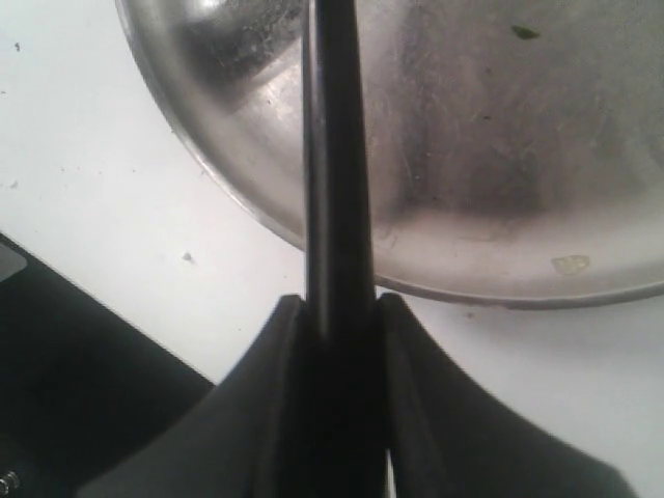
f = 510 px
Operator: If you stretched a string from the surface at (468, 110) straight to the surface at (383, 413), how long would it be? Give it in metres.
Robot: 0.100 m
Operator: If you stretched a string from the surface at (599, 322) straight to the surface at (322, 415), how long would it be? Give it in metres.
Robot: 0.106 m
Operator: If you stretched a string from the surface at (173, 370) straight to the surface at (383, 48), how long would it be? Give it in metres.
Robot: 0.148 m
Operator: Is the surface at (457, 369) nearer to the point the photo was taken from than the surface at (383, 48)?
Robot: yes
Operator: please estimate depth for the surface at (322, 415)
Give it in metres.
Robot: 0.102 m
